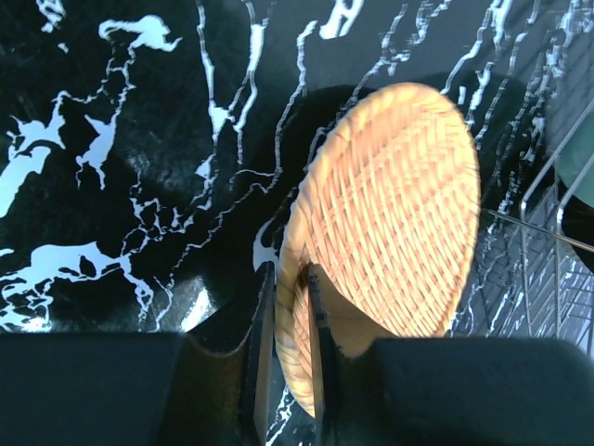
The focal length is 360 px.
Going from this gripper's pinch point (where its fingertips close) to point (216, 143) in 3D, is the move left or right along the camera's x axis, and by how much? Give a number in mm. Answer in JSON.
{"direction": "left", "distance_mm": 29}

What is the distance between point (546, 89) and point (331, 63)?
9.98 inches

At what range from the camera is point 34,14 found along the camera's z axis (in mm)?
97

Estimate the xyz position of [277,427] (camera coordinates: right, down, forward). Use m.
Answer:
(-0.012, 0.115, 0.206)

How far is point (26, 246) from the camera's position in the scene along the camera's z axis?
109mm

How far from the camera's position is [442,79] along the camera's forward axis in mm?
215

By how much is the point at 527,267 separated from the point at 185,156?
40.9cm

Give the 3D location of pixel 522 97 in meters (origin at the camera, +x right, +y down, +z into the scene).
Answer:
(0.179, -0.104, 0.287)

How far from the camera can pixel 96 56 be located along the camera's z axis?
107 millimetres

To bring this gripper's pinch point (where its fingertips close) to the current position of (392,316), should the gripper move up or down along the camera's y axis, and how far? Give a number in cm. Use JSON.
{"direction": "down", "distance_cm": 3.3}

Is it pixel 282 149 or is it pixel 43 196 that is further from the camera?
pixel 282 149

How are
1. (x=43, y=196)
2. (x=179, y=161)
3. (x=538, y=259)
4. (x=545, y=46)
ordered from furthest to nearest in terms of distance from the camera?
(x=538, y=259) → (x=545, y=46) → (x=179, y=161) → (x=43, y=196)

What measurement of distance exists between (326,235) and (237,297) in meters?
0.064

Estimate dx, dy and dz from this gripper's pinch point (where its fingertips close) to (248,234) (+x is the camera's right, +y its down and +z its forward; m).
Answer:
(-0.020, -0.016, 0.009)

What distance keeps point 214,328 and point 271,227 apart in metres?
0.087

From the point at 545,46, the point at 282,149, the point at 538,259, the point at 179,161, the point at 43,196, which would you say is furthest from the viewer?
the point at 538,259

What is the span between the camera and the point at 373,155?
167 mm

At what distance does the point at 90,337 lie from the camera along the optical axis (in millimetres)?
34

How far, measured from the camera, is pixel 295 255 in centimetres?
13.6

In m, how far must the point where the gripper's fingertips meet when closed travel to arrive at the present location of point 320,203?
0.031

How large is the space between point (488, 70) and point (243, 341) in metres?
0.258

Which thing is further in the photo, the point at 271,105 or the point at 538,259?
the point at 538,259

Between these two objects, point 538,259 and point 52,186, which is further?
point 538,259

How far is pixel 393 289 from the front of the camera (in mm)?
205

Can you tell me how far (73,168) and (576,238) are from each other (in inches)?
13.77

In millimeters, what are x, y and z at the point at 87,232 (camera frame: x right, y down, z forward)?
(-69, 2, 118)

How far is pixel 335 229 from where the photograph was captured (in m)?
0.162
